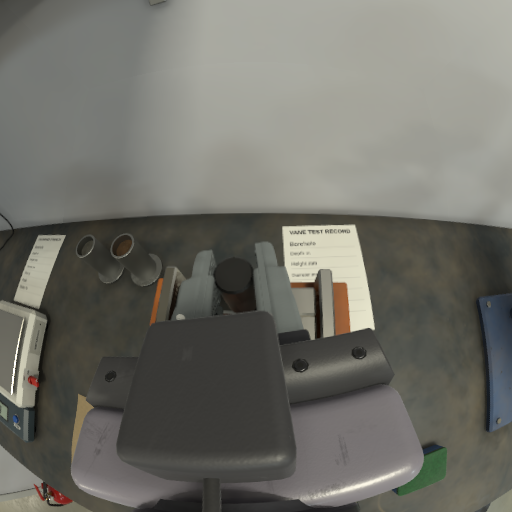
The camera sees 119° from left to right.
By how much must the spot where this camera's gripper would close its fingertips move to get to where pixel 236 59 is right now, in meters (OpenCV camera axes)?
(-0.011, -0.241, 0.072)

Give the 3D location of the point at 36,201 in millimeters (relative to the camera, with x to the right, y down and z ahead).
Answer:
(-587, -146, 465)

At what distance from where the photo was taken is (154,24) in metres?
0.178

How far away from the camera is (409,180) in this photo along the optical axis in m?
0.379

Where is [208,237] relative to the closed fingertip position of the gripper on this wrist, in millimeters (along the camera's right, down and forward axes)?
(-81, -42, 321)

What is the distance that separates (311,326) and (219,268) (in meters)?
0.073

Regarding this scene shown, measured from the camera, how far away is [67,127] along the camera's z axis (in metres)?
0.294

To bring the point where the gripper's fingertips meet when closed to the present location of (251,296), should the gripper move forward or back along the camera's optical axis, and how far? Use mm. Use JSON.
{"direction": "back", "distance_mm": 18}

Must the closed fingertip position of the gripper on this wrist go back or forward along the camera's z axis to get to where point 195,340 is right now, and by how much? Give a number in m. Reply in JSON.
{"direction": "back", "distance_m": 0.108}

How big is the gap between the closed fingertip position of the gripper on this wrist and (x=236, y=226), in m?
0.335

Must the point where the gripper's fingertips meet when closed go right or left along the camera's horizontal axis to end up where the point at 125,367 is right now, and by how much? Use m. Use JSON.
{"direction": "left", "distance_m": 0.031}

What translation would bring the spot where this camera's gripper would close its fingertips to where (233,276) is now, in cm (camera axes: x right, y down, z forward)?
(0.0, 0.5, -2.9)

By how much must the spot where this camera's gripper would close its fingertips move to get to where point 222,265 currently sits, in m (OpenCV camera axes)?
(-0.006, -0.001, -0.026)

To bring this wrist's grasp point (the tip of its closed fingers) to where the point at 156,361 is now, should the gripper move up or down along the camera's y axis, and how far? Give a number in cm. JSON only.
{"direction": "down", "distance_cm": 1.6}

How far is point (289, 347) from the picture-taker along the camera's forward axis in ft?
0.231

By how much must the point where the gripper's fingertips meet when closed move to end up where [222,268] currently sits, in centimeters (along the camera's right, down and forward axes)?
(-0.6, 0.1, -2.7)

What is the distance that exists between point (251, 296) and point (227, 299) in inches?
0.54

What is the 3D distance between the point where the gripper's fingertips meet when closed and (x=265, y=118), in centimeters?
25.0

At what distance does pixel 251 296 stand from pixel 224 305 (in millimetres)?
35

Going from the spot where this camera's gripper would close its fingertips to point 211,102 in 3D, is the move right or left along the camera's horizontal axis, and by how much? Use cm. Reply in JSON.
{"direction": "left", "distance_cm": 4.8}
